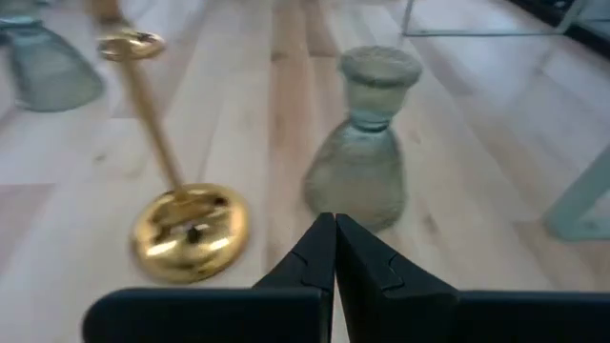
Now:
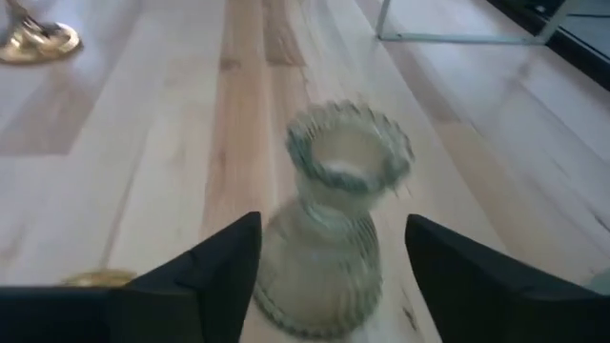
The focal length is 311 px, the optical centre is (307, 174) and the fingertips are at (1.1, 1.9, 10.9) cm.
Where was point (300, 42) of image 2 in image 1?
[337, 39]
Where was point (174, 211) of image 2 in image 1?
[246, 152]
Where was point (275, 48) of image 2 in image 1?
[316, 43]
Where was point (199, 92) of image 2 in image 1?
[256, 76]
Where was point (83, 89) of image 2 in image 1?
[169, 75]
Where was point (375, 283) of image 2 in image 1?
[401, 197]
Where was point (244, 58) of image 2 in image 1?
[291, 51]
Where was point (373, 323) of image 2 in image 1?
[399, 227]
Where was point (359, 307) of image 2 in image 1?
[390, 211]
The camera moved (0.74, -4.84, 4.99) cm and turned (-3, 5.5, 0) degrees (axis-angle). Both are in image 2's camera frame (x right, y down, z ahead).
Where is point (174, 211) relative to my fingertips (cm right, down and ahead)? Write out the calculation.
Same point in image 1: (246, 152)
Lens distortion: small
Without the rotation = (246, 152) rotated by (3, -5.5, 0) degrees = (214, 135)
Disparity in y = 135 - 211 = -76 px
Pixels from centre = 135 - 174 = -39 px
Depth = (focal length * move down - pixels from centre * move ahead) / disparity = (311 * (-4.84) - (-39) * 4.99) / (-76) = (-1505.24 - (-194.61)) / (-76) = -1310.63 / (-76) = 17.2 cm
Right of the camera = (x - centre x) * depth / focal length = (174 - 307) * 17.2 / 311 = -7.4 cm
Down from the camera = (y - centre y) * depth / focal length = (211 - 174) * 17.2 / 311 = 2.0 cm
From the fingertips = (right, down, depth) - fingertips = (-7.4, 2.0, 17.2) - (1.1, 1.9, 10.9) = (-8.5, 0.1, 6.3) cm
Between the fingers? no
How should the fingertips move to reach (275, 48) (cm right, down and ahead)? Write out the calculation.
Same point in image 1: (316, 43)
Lens distortion: small
Without the rotation = (316, 43) rotated by (3, -5.5, 0) degrees = (286, 23)
Disparity in y = 23 - 48 = -25 px
Pixels from centre = 23 - 174 = -151 px
Depth = (focal length * move down - pixels from centre * move ahead) / disparity = (311 * (-4.84) - (-151) * 4.99) / (-25) = (-1505.24 - (-753.49)) / (-25) = -751.75 / (-25) = 30.1 cm
Right of the camera = (x - centre x) * depth / focal length = (275 - 307) * 30.1 / 311 = -3.1 cm
Down from the camera = (y - centre y) * depth / focal length = (48 - 174) * 30.1 / 311 = -12.2 cm
From the fingertips = (right, down, depth) - fingertips = (-3.1, -12.2, 30.1) - (1.1, 1.9, 10.9) = (-4.2, -14.1, 19.2) cm
Between the fingers? no
